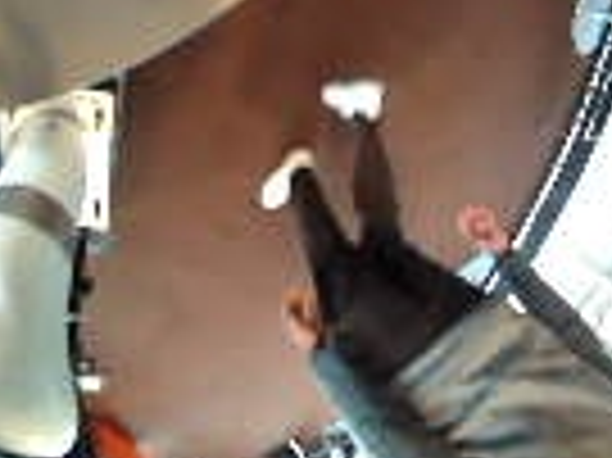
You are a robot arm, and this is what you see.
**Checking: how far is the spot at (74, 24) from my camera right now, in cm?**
Roughly 22 centimetres from the viewpoint.

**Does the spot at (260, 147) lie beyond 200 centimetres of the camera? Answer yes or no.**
no

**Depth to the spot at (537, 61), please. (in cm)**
146 centimetres.

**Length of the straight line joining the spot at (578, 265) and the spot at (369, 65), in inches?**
Estimated: 119 inches.

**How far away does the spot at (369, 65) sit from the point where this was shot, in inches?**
The camera is 45 inches from the spot at (369, 65).

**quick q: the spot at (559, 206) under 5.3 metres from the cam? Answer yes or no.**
yes

